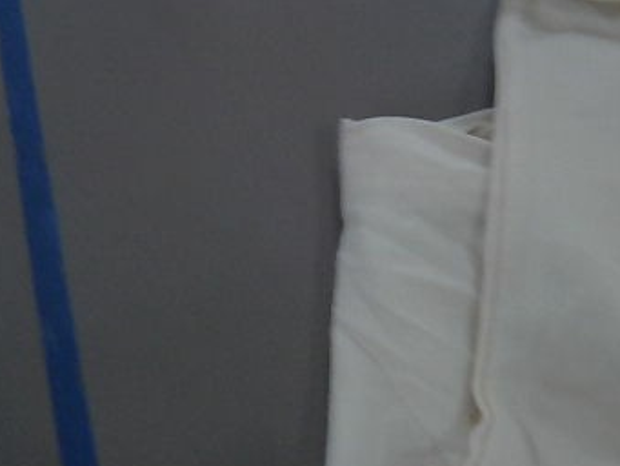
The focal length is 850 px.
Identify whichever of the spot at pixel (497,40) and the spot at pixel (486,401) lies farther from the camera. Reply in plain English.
I'd go with the spot at pixel (497,40).
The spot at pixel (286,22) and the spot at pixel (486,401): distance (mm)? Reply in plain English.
The distance is about 132 millimetres.
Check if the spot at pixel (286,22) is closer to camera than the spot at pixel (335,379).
no
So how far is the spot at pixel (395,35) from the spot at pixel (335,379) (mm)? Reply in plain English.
Looks like 110 millimetres.
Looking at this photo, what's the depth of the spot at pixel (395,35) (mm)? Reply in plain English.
That's 262 millimetres.
